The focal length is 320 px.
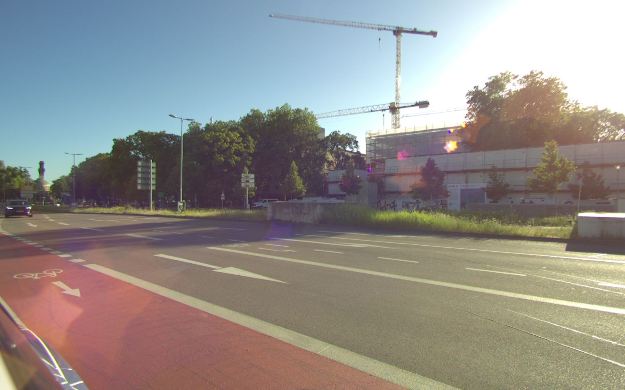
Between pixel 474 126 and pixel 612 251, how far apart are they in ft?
188

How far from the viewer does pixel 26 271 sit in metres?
6.94

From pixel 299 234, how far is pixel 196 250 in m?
4.72

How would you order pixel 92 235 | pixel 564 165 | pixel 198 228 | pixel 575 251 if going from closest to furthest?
1. pixel 575 251
2. pixel 92 235
3. pixel 198 228
4. pixel 564 165

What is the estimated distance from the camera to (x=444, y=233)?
479 inches

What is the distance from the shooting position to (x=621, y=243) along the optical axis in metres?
9.10

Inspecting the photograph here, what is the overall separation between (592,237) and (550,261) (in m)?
4.45

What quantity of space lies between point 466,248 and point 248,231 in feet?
29.9

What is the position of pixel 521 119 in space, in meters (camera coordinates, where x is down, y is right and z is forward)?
(-10.82, 31.77, 48.17)

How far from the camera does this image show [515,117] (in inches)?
1889

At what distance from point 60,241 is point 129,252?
4.89 meters

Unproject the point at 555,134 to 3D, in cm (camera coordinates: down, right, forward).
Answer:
(-914, 3907, 5116)

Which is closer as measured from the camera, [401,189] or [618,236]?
[618,236]

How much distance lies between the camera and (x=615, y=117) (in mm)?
51813

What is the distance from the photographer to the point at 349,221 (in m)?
15.4

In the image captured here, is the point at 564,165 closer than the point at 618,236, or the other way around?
the point at 618,236

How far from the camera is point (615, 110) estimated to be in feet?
177

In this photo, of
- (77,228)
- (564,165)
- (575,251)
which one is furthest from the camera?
(564,165)

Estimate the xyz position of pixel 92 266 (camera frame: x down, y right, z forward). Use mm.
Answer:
(1577, -4772, 7208)

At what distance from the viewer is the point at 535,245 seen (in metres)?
9.23

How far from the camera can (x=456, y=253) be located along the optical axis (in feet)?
26.9

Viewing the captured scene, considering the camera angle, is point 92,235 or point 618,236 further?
point 92,235

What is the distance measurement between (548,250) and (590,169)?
3692 cm
